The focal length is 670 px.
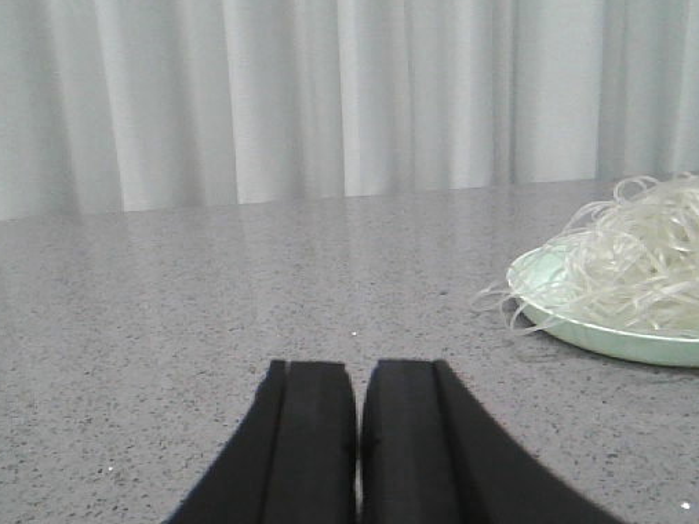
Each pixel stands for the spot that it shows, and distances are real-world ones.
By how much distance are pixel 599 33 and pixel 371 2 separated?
259 millimetres

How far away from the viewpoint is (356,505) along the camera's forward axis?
8.4 cm

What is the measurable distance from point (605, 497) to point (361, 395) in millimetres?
126

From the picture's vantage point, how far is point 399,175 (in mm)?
823

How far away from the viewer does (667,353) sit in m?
0.344

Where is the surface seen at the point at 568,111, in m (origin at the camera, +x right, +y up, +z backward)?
(0.258, 0.178, -0.791)

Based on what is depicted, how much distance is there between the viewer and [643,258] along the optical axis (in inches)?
14.42

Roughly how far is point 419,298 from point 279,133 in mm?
386

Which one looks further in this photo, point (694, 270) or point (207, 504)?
point (694, 270)

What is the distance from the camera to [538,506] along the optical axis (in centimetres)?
7.4

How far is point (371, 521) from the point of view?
8.1 centimetres

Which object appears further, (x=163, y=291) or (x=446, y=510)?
(x=163, y=291)

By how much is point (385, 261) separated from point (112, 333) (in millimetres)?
219

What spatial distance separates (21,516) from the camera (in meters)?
0.275

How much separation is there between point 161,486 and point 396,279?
0.865 feet

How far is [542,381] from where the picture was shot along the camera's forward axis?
34.9cm

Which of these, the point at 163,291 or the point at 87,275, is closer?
the point at 163,291

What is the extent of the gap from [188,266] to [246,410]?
0.259 metres

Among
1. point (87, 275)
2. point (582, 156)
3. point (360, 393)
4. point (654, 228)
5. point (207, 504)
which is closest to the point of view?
point (207, 504)

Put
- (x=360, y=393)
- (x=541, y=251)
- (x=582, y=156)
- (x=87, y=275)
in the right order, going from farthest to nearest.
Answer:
1. (x=582, y=156)
2. (x=87, y=275)
3. (x=541, y=251)
4. (x=360, y=393)

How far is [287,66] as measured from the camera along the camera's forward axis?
2.526 ft

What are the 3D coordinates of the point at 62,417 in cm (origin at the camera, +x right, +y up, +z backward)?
(-14.5, -7.8, -34.9)

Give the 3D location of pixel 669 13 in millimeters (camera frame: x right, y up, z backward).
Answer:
(367, 286, -772)
